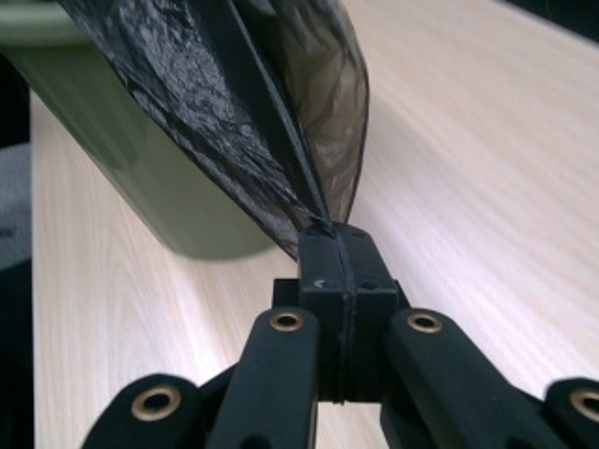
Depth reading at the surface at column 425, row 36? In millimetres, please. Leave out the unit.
494

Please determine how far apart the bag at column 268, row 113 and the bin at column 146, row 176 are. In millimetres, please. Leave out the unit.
160

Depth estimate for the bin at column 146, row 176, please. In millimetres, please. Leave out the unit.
233

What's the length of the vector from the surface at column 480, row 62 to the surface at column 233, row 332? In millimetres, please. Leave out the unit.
388

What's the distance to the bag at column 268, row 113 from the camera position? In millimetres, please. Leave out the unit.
96

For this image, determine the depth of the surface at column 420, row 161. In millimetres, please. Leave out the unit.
358

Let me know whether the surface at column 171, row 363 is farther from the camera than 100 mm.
yes

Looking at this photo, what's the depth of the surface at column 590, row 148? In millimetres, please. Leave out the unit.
347

